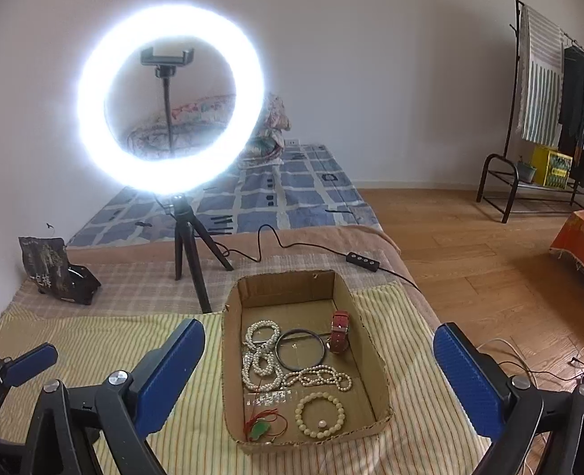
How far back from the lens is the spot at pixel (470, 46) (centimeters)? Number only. 122.7
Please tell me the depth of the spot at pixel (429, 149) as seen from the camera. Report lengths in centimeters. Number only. 165.3
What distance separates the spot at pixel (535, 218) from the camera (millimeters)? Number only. 1395
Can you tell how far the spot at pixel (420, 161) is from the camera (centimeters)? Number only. 169.9
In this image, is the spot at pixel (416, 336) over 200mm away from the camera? Yep
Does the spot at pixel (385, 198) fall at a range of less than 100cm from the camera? Nope
